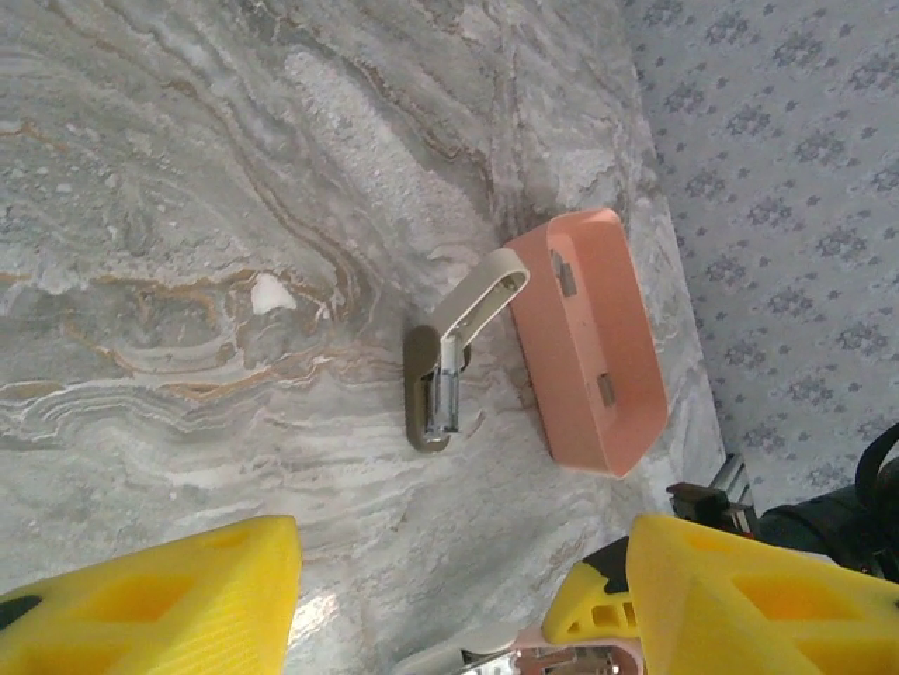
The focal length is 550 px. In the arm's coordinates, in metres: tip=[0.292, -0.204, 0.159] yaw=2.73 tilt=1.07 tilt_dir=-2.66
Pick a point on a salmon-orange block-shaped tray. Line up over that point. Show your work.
Salmon-orange block-shaped tray: pixel (566, 263)
Where the gripper would land: (141, 528)
Gap right in the picture ≈ 0.277 m
Gap up in the picture ≈ 0.194 m
Picture right, in the arm's axes = (cos(yaw), sin(yaw)) = (cos(2.73), sin(2.73)) = (-0.916, 0.400)
Picture up, in the arm's axes = (-sin(yaw), cos(yaw)) = (-0.400, -0.916)
Move = gap right · picture right + gap up · picture up = 0.277 · (-0.916, 0.400) + 0.194 · (-0.400, -0.916) = (-0.331, -0.067) m
New position = tip + move = (0.292, -0.204) + (-0.331, -0.067) = (-0.039, -0.271) m
Distance to move = √((-0.331)² + (-0.067)²) = 0.338 m
Lined up already (within 0.02 m)? 0.338 ≥ 0.02, so no
